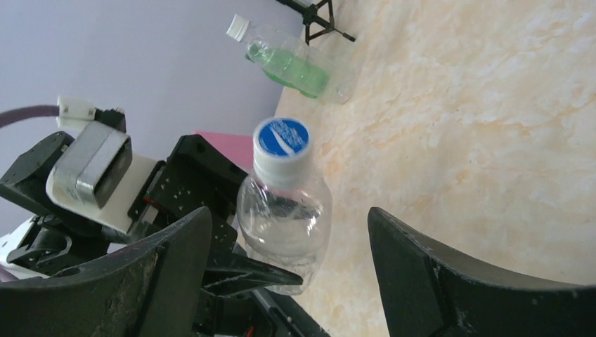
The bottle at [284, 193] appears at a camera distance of 159 millimeters.
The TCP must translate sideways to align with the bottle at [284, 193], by 3 millimeters to the left.
